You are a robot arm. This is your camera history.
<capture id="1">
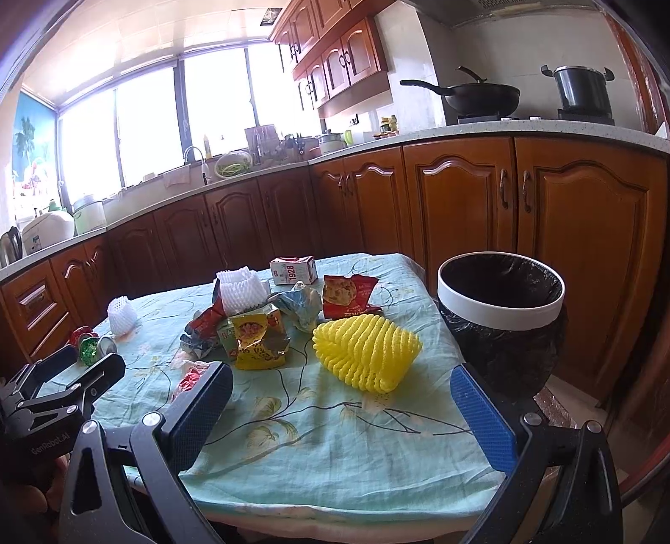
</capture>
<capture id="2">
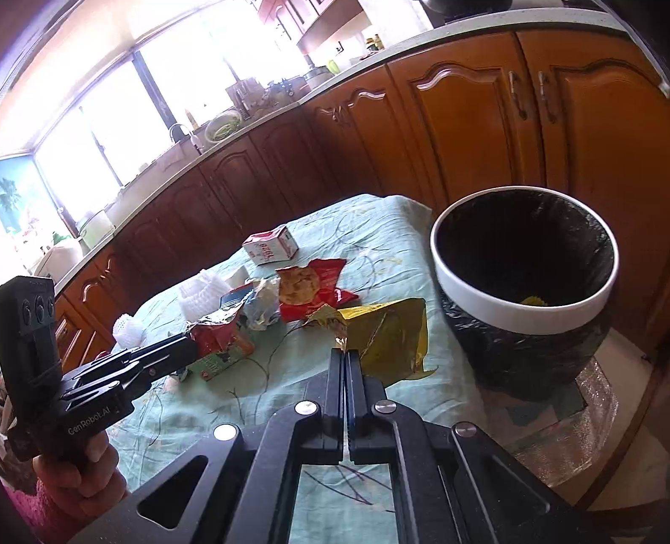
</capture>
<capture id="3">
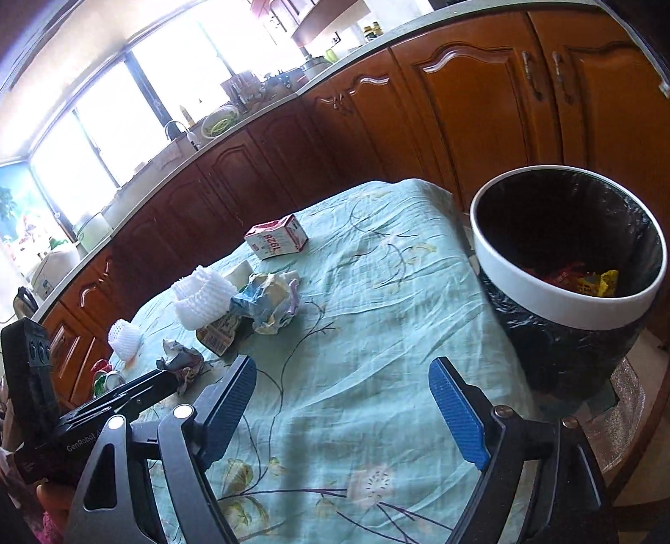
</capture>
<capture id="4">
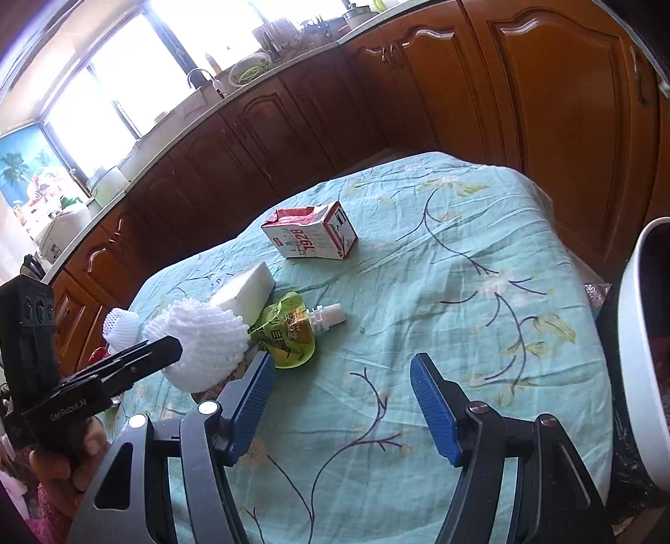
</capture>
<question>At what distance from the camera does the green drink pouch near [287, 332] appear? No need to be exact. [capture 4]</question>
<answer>0.2 meters.</answer>
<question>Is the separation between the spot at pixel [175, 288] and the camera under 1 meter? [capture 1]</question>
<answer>No.</answer>
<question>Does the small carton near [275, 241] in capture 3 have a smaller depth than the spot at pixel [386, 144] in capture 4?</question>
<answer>Yes.</answer>
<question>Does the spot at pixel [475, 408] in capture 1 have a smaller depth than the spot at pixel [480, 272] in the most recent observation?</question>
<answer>Yes.</answer>
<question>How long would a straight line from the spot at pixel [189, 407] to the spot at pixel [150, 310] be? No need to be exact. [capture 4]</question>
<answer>0.3 meters.</answer>
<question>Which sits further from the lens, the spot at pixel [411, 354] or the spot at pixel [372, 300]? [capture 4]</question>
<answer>The spot at pixel [372, 300].</answer>
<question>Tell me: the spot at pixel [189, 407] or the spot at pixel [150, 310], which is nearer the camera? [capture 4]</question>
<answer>The spot at pixel [189, 407].</answer>
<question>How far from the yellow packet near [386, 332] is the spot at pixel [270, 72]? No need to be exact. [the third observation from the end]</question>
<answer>2.4 meters.</answer>
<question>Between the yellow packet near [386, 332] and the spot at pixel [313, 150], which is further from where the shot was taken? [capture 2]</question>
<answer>The spot at pixel [313, 150].</answer>
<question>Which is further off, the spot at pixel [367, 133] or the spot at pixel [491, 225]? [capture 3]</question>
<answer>The spot at pixel [367, 133].</answer>
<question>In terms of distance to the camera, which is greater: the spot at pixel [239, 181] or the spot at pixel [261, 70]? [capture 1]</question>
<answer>The spot at pixel [261, 70].</answer>
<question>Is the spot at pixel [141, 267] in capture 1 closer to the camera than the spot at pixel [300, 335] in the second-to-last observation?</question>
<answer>No.</answer>
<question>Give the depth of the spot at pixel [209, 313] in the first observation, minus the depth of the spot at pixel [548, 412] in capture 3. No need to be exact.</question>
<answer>0.2 meters.</answer>
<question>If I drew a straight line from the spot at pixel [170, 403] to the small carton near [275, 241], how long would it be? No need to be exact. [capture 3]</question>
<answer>0.3 meters.</answer>
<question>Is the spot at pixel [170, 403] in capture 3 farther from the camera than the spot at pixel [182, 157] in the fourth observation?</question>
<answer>No.</answer>
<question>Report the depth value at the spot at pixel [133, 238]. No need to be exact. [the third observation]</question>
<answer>1.2 meters.</answer>
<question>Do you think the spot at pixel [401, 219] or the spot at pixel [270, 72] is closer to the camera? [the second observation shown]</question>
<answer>The spot at pixel [401, 219].</answer>
